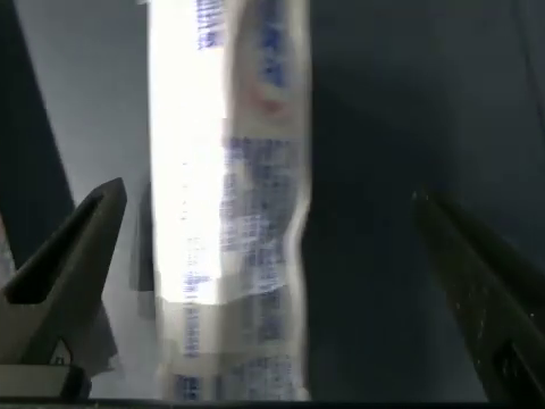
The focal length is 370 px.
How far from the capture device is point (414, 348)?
170 mm

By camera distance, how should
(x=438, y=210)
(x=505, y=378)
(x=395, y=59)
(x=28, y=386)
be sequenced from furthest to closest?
(x=395, y=59) > (x=438, y=210) > (x=505, y=378) > (x=28, y=386)

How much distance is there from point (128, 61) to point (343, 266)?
122mm

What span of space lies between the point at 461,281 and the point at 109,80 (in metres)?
0.14

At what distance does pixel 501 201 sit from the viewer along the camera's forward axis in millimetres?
178

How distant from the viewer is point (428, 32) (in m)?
0.17

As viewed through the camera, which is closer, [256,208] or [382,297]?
[256,208]

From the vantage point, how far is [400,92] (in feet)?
0.55

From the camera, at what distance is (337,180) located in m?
0.16

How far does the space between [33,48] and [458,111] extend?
0.18 metres

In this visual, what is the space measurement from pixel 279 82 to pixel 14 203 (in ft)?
0.37

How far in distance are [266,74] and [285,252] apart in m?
0.04

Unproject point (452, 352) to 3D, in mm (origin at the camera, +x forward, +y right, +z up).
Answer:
(174, 81, -68)

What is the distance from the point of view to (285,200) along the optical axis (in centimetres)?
9.4

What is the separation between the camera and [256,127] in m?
0.09

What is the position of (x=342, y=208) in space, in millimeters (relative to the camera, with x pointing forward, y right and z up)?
(162, 29, -2)

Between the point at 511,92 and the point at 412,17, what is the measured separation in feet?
0.19

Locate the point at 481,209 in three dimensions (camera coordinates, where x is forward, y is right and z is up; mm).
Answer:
(176, 95, -2)

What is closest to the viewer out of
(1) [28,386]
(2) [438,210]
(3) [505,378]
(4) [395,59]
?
(1) [28,386]

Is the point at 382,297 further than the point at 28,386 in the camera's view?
Yes

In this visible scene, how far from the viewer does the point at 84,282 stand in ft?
0.29

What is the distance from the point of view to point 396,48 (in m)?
0.17

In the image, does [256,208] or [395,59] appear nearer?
[256,208]
